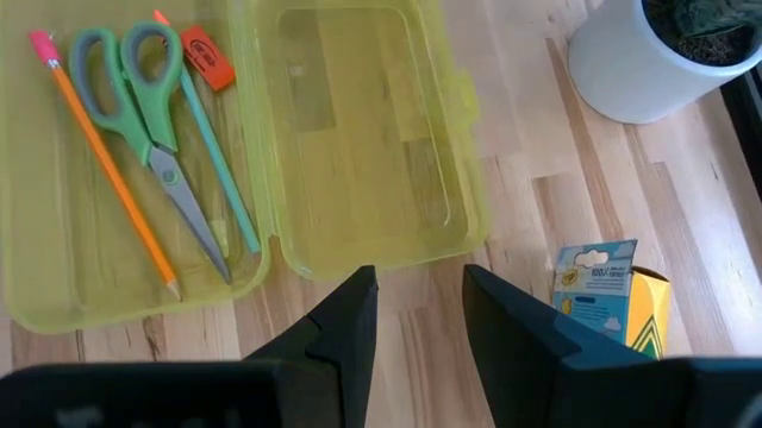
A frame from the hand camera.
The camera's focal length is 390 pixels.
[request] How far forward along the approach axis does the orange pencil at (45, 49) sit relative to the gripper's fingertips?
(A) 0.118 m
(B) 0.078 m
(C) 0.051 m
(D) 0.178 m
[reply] D
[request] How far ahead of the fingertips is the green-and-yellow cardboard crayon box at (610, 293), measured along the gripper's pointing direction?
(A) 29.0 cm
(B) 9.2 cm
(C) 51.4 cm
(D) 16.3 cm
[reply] B
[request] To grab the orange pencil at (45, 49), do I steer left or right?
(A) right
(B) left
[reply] B
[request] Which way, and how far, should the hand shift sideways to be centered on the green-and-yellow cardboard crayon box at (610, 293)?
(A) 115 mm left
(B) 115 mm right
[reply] B
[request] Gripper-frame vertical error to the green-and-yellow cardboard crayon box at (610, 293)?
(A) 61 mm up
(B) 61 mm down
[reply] B
